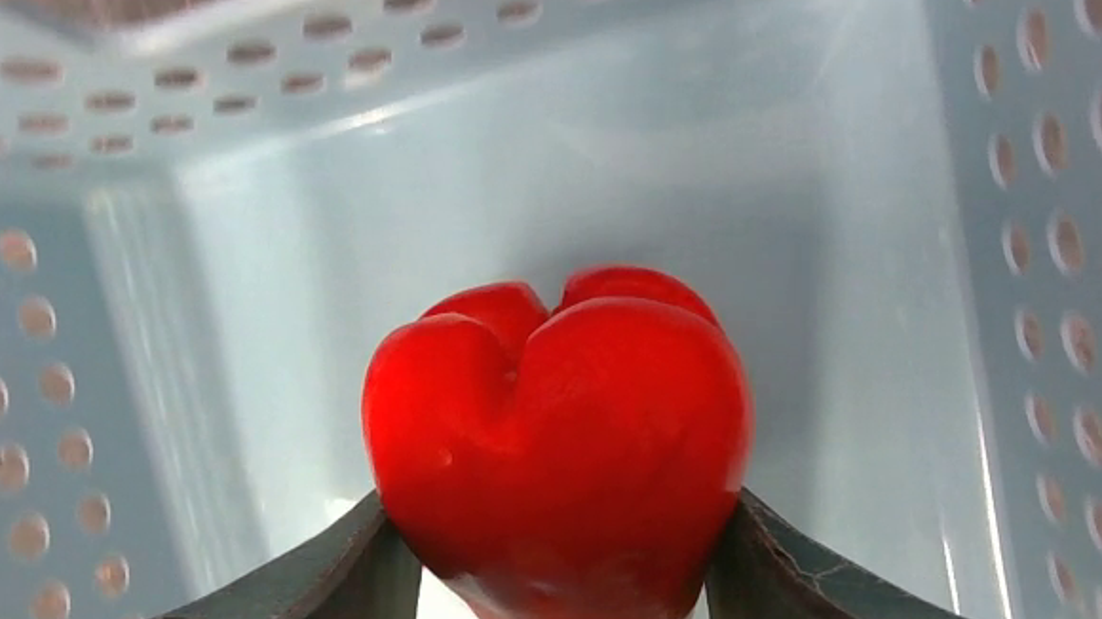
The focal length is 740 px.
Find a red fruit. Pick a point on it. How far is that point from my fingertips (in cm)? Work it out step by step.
Where the fingertips would meet: pixel (564, 483), depth ≈ 14.9 cm
Red fruit: pixel (559, 454), depth ≈ 10.4 cm
Forward = object depth − fingertip depth = 10.4 − 14.9 = -4.5 cm
Right of the fingertips ≈ 0.0 cm
Down from the fingertips ≈ -0.9 cm
Total distance = √(forward² + right² + down²) = √((-4.5)² + 0.0² + (-0.9)²) = 4.6 cm
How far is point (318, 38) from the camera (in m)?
0.136
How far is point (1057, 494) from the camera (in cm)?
14.1
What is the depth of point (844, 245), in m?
0.149
